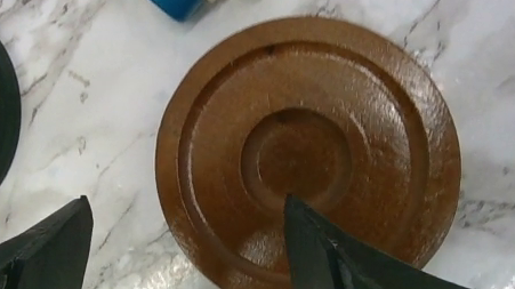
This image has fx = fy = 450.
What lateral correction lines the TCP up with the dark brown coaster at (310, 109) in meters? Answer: right by 0.044 m
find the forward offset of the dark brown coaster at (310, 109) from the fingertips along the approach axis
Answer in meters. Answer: 0.036 m
